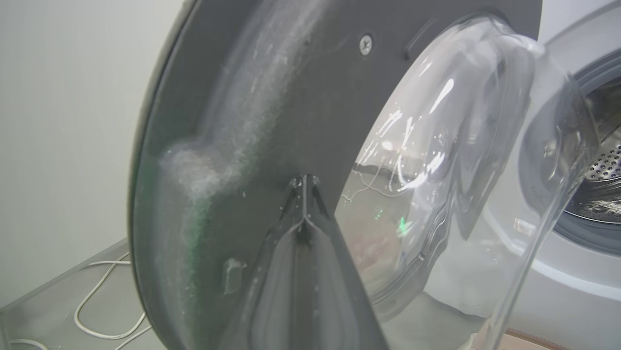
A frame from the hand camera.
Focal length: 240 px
- Find the real distance, not the image one, between the surface at (542, 327) and the surface at (547, 19). I need it in inches.
- 23.1 inches
- What distance separates the surface at (547, 19) from the camera? I need it in inches.
- 11.9 inches
- Which is farther out, the surface at (548, 306) or the surface at (129, 337)?
- the surface at (129, 337)
- I'd like the distance from the camera to the surface at (541, 315). I need it in inches.
- 18.0 inches
- Work out how far the surface at (566, 246) is from the camera's viewpoint. I need it in inches.
- 15.9 inches
